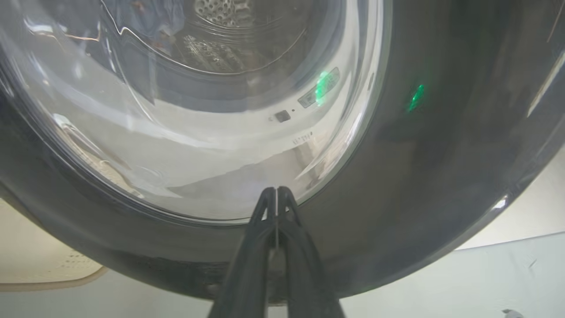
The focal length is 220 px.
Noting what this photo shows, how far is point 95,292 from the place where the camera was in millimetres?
408

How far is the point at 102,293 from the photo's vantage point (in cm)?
41.8

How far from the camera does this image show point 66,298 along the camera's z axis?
1.205 ft

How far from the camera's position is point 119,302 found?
43.6 cm
